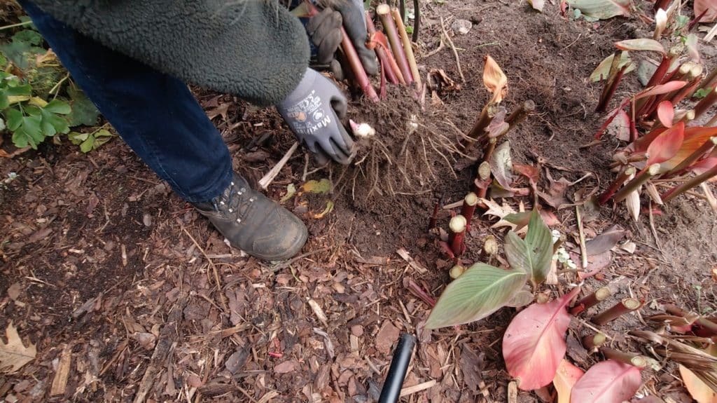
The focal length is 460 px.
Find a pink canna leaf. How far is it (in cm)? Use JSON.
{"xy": [538, 342], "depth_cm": 79.0}
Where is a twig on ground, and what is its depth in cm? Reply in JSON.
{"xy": [213, 270], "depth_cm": 96.6}
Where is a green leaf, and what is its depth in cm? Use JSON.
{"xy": [475, 296], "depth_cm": 73.4}
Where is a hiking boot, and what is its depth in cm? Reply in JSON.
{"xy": [255, 222], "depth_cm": 96.0}
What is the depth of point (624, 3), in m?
1.22
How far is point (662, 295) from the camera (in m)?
0.89
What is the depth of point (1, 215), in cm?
103.4
